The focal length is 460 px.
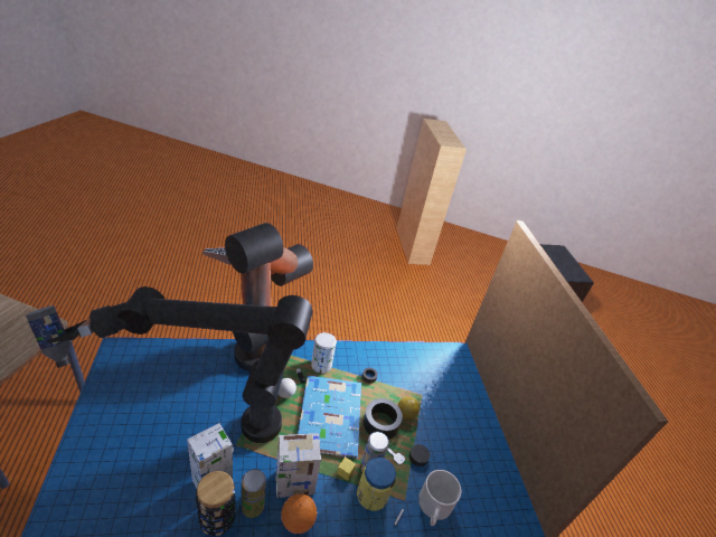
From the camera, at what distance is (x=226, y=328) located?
1071 mm

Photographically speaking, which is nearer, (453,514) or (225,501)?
(225,501)

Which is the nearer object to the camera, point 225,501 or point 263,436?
point 225,501

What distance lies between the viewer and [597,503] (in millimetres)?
1935

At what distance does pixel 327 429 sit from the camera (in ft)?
4.265

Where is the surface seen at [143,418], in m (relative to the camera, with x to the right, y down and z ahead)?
(-0.581, 0.408, 1.254)

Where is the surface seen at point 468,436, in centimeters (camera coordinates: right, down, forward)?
(32.6, 49.8, 136.7)

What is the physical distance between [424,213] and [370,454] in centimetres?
189.8

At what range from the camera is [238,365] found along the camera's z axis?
56.44 inches

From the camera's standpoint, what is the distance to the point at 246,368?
1420 mm

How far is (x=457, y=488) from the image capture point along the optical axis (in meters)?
1.170

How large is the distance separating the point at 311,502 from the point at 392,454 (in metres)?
0.287

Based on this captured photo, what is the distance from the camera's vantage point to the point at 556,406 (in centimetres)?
114.9

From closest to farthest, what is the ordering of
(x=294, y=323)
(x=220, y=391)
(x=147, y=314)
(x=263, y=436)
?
(x=294, y=323), (x=147, y=314), (x=263, y=436), (x=220, y=391)

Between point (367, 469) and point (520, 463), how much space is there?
0.476 metres

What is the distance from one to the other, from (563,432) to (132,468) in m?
1.061

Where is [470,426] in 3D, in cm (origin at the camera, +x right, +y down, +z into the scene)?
(33.9, 47.8, 139.6)

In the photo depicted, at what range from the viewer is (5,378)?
1.474 meters

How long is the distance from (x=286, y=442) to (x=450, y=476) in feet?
1.418

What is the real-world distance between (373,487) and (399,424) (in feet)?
0.792

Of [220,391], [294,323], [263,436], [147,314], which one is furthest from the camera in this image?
[220,391]

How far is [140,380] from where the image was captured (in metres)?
1.345
